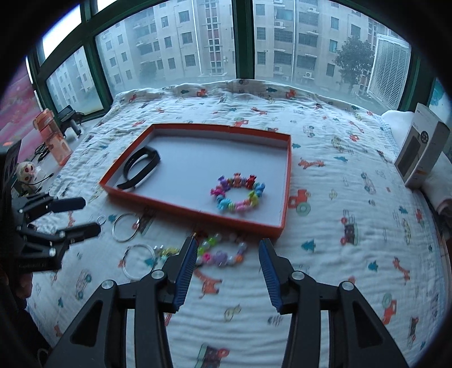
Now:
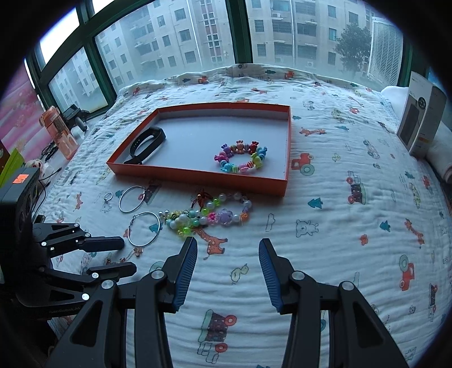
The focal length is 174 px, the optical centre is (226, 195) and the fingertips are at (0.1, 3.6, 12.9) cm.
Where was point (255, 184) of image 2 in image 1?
[251, 228]
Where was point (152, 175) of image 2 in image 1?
[147, 204]
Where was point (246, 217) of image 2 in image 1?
[240, 259]
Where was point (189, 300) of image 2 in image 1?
[185, 333]
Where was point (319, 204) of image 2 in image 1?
[312, 246]
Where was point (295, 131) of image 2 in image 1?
[294, 162]
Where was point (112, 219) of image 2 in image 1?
[106, 246]
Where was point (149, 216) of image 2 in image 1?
[143, 249]
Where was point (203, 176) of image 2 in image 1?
[199, 212]
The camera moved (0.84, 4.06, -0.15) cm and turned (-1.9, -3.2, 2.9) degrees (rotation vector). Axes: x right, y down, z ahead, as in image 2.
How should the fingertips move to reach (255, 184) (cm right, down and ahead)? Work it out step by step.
In image 1: (251, 228)
Lens distortion: small
Without the rotation = (251, 228) rotated by (1.9, 3.2, -2.9) degrees = (262, 221)
Disparity in y = 221 - 184 = 37 px
Pixels from centre = 221 - 195 = 26 px
Depth = (focal length * move down - pixels from centre * move ahead) / disparity = (174 * 4.06 - 26 * (-0.15)) / 37 = (706.44 - (-3.9)) / 37 = 710.34 / 37 = 19.2 cm
Right of the camera = (x - centre x) * depth / focal length = (255 - 226) * 19.2 / 174 = 3.2 cm
Down from the camera = (y - centre y) * depth / focal length = (184 - 195) * 19.2 / 174 = -1.2 cm
Offset = (right, down, depth) - fingertips = (3.2, -1.2, 19.2) - (0.1, 3.6, 12.9) = (3.1, -4.8, 6.3) cm
Between the fingers? no
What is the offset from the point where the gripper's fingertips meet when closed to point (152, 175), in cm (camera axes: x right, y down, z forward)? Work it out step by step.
In image 1: (147, 204)
Lens distortion: too large to triangulate
Depth by eye ~ 24.0 cm
Right of the camera ~ -11.0 cm
Down from the camera ~ -3.0 cm
Offset = (right, down, depth) - fingertips = (-11.0, -3.0, 24.0) - (0.1, 3.6, 12.9) = (-11.1, -6.6, 11.1) cm
Between the fingers? no
